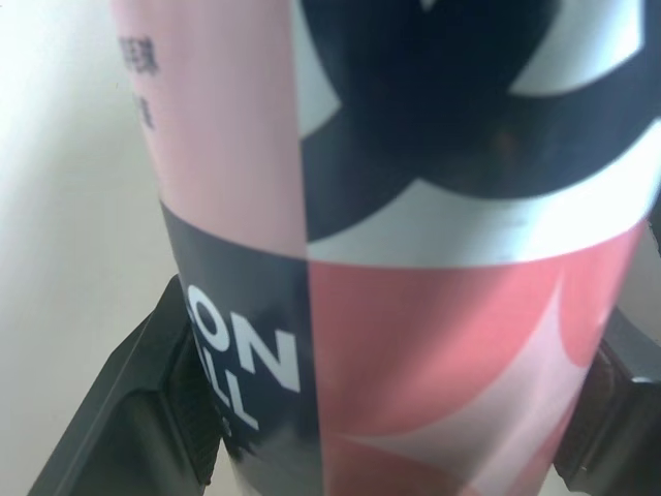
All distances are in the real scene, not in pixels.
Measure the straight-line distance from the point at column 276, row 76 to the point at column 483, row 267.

29 mm

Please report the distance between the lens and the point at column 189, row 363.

62 mm

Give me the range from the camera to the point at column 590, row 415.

61 mm

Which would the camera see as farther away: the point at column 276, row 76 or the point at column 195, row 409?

the point at column 195, row 409

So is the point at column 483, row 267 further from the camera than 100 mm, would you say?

no

